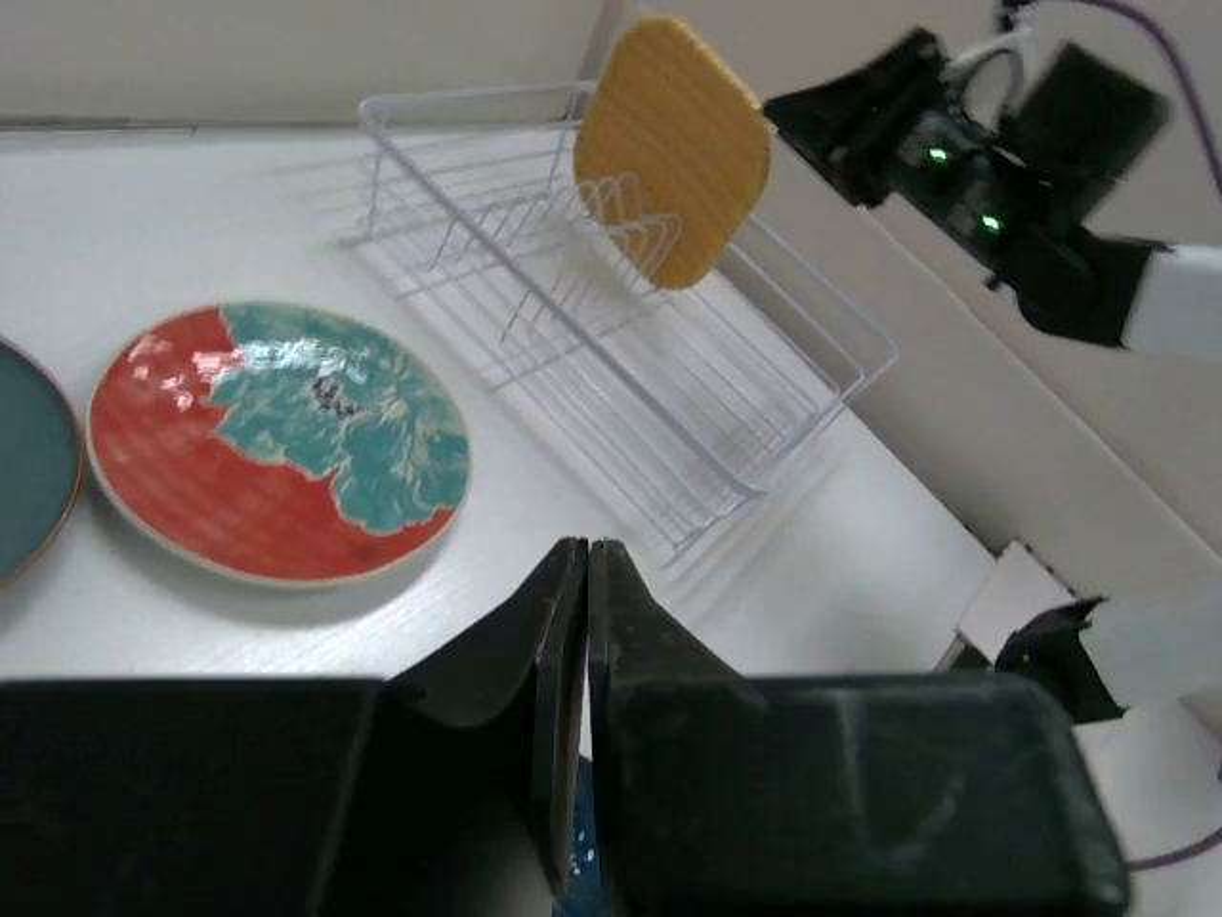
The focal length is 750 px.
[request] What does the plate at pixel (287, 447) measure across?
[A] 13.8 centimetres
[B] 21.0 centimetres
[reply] [B] 21.0 centimetres
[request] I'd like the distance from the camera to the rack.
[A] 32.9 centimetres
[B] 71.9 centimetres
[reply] [B] 71.9 centimetres
